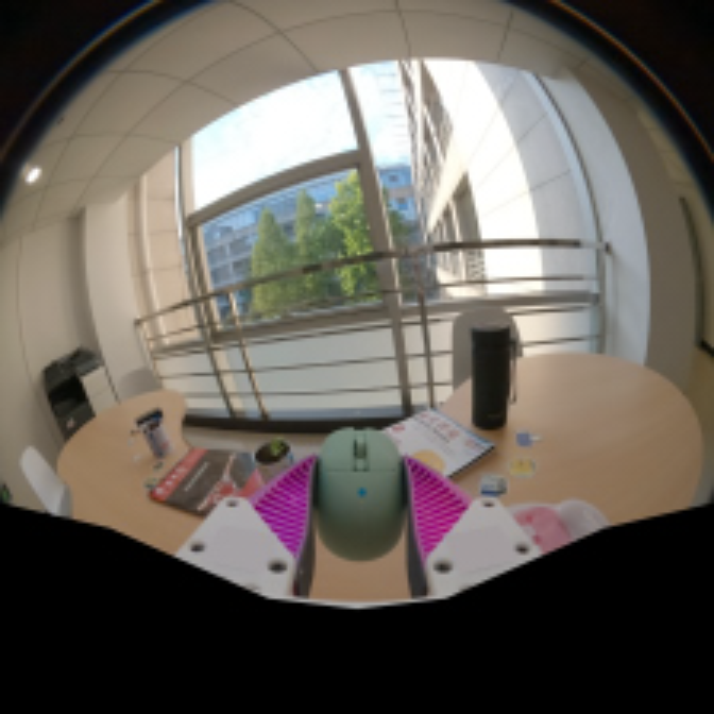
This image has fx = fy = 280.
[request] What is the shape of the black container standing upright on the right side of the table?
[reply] Tall and cylindrical
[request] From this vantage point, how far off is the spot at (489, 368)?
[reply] Depth: 480 mm.
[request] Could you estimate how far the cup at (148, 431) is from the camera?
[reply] 572 mm.
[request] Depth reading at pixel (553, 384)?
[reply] That's 607 mm.
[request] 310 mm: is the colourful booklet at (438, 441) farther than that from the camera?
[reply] Yes
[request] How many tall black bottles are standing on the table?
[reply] One bottle
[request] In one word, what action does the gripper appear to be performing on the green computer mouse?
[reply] Grasping
